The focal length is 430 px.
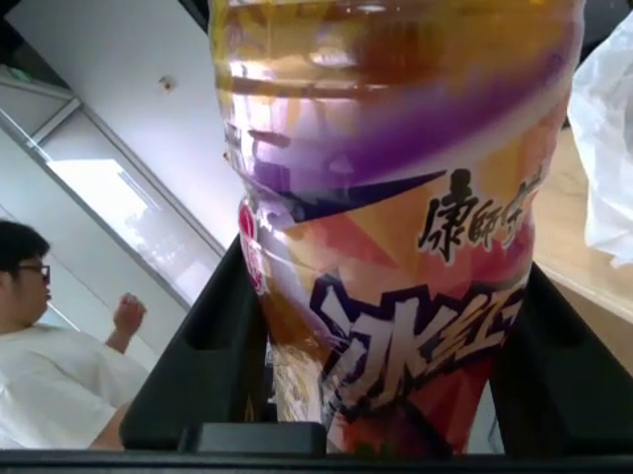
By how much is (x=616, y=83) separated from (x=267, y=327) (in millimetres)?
597

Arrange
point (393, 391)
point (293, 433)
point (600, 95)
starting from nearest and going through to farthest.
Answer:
point (293, 433) → point (393, 391) → point (600, 95)

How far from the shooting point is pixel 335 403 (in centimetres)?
8.7

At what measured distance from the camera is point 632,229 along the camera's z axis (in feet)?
1.285

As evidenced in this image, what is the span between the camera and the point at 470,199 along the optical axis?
2.55 inches

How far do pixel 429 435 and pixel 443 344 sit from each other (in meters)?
0.025

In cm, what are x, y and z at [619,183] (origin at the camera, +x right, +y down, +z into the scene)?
(30.8, -5.4, 42.4)

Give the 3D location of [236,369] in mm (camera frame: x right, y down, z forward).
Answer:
(-14, 23, 77)

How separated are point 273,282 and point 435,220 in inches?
1.26

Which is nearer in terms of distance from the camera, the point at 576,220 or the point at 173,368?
the point at 173,368

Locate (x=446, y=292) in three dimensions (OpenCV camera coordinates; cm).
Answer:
(2.2, 0.9, 7.2)

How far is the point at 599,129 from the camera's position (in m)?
0.462

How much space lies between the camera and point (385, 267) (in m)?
0.069

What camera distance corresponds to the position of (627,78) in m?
0.506

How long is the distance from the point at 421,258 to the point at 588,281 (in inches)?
17.74

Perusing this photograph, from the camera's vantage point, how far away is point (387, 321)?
7.4 cm

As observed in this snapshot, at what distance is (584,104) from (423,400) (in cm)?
52.8

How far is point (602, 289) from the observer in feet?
1.342

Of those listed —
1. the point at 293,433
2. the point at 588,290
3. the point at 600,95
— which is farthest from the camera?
the point at 600,95

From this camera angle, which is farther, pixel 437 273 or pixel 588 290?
pixel 588 290

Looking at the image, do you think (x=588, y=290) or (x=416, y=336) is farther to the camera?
(x=588, y=290)

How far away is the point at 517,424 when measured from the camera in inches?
3.24

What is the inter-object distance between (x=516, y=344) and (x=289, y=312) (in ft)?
0.147
